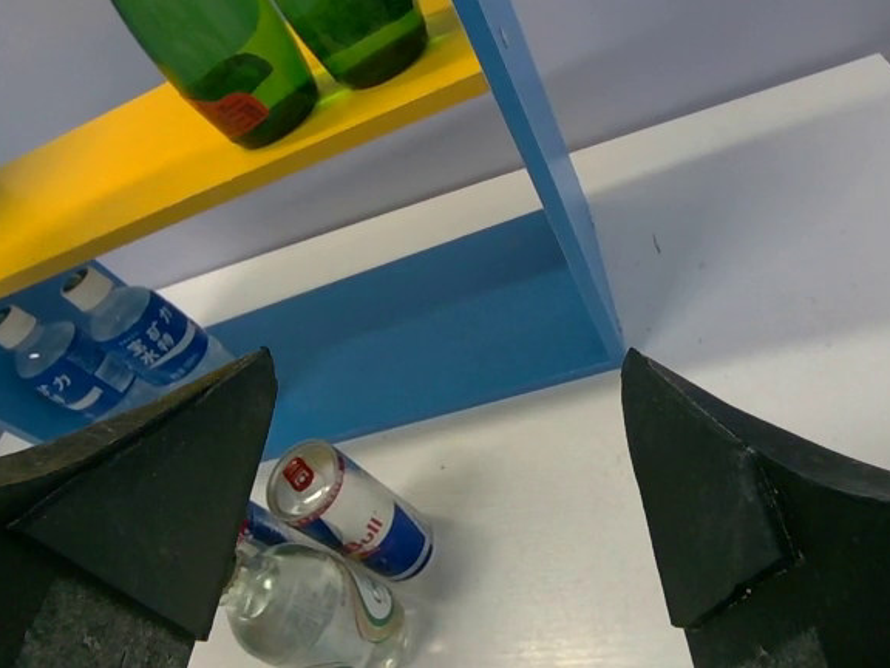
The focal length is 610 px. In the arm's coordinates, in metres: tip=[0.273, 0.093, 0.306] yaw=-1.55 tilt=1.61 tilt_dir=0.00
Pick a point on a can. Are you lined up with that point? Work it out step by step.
Can: at (319, 490)
Where the gripper would land, going straight down: (680, 640)
Gap right in the picture ~ -0.169 m
Gap up in the picture ~ 0.066 m
Picture right, in the arm's axes = (cos(yaw), sin(yaw)) = (cos(-1.55), sin(-1.55)) = (0.021, -1.000)
Picture up, in the arm's axes = (-sin(yaw), cos(yaw)) = (1.000, 0.021)
Move = gap right * picture right + gap up * picture up = -0.169 * (0.021, -1.000) + 0.066 * (1.000, 0.021) = (0.062, 0.170) m
Goal = tip + move = (0.273, 0.093) + (0.062, 0.170) = (0.335, 0.263) m
Length of the move = sqrt(0.062**2 + 0.170**2) = 0.181 m
Lined up (within 0.02 m)? 0.181 >= 0.02, so no
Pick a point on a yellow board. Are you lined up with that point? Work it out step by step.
Yellow board: at (142, 166)
Where the gripper would land, going straight down: (680, 640)
Gap right in the picture ~ -0.241 m
Gap up in the picture ~ 0.243 m
Picture right, in the arm's axes = (cos(yaw), sin(yaw)) = (cos(-1.55), sin(-1.55)) = (0.021, -1.000)
Picture up, in the arm's axes = (-sin(yaw), cos(yaw)) = (1.000, 0.021)
Move = gap right * picture right + gap up * picture up = -0.241 * (0.021, -1.000) + 0.243 * (1.000, 0.021) = (0.238, 0.246) m
Goal = tip + move = (0.273, 0.093) + (0.238, 0.246) = (0.511, 0.339) m
Length of the move = sqrt(0.238**2 + 0.246**2) = 0.342 m
Lined up (within 0.02 m)? 0.342 >= 0.02, so no
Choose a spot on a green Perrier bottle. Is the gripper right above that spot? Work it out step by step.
Green Perrier bottle: at (192, 3)
Where the gripper would land, going straight down: (680, 640)
Gap right in the picture ~ -0.109 m
Gap up in the picture ~ 0.199 m
Picture right, in the arm's axes = (cos(yaw), sin(yaw)) = (cos(-1.55), sin(-1.55)) = (0.021, -1.000)
Picture up, in the arm's axes = (-sin(yaw), cos(yaw)) = (1.000, 0.021)
Move = gap right * picture right + gap up * picture up = -0.109 * (0.021, -1.000) + 0.199 * (1.000, 0.021) = (0.197, 0.113) m
Goal = tip + move = (0.273, 0.093) + (0.197, 0.113) = (0.470, 0.206) m
Length of the move = sqrt(0.197**2 + 0.113**2) = 0.227 m
Lined up (within 0.02 m)? 0.227 >= 0.02, so no
